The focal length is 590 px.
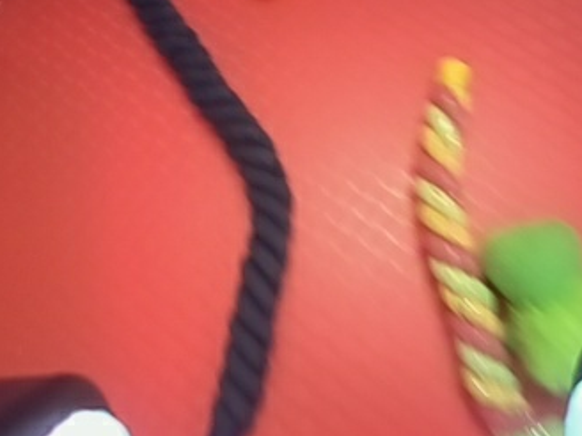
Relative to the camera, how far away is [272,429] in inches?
8.79

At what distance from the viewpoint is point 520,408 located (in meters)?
0.204

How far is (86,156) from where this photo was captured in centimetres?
25.6

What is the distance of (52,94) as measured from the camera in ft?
0.862

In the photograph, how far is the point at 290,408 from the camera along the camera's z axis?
0.224 meters

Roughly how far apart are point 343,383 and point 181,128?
12.4 cm

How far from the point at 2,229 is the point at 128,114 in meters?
0.069

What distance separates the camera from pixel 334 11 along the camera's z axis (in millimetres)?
256

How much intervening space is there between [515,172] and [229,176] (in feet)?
0.388

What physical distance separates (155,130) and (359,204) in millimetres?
93

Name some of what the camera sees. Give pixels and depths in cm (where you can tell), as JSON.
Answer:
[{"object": "tray", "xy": [86, 275], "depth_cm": 24.3}, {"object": "blue rope", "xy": [256, 188]}]

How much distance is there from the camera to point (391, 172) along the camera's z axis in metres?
0.238

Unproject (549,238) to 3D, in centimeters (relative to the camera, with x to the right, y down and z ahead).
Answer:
(9.1, 0.8, 19.9)

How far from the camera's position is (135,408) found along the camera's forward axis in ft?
0.755

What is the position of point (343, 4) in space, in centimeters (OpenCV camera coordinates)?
(2.3, -9.6, 25.6)
